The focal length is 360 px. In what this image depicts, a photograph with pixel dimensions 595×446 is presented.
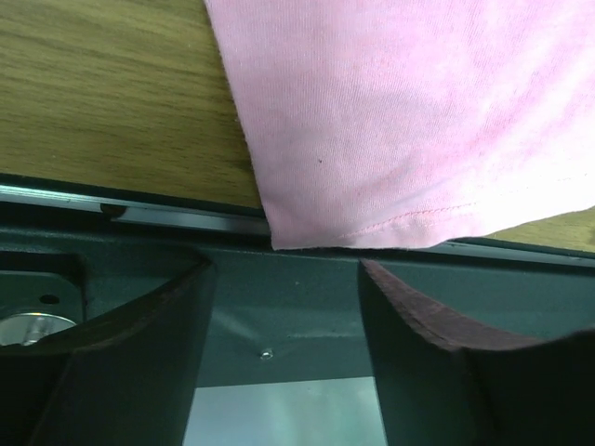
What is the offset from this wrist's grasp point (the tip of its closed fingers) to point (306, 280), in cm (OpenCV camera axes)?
(0.9, 0.7, 1.4)

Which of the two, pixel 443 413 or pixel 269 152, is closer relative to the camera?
pixel 443 413

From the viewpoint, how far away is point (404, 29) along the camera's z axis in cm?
9.2

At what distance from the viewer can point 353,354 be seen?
0.770 feet

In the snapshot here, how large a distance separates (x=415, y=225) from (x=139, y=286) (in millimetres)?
114

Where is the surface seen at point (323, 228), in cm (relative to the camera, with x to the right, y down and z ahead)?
(0.9, 0.0, 13.9)

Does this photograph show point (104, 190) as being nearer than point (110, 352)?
No

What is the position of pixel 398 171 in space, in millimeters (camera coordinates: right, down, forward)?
(34, -20, 127)

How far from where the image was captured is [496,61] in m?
0.103

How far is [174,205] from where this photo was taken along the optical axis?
0.412 feet

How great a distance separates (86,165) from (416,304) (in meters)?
0.099

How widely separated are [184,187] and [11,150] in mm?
45

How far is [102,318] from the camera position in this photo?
89 millimetres

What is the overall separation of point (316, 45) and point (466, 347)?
7.6cm

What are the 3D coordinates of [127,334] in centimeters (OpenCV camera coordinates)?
(-3.7, 2.3, 7.8)

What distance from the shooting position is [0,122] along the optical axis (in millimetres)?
89

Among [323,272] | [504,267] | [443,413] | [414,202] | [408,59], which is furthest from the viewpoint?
[504,267]

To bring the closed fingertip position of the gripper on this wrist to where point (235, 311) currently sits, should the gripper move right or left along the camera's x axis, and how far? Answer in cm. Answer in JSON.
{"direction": "left", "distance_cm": 2.4}

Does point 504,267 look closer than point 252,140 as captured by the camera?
No

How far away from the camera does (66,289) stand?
13.0 cm

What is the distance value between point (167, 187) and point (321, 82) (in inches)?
2.20

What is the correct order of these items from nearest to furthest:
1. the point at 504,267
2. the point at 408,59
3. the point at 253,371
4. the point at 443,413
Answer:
1. the point at 443,413
2. the point at 408,59
3. the point at 504,267
4. the point at 253,371

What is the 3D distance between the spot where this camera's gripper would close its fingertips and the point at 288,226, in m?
0.022

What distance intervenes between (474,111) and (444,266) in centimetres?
8.8

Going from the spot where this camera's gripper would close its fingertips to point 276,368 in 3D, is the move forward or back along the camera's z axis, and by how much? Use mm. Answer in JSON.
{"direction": "forward", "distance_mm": 78}

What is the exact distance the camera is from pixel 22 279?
12.2 cm

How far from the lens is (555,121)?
12.4 cm
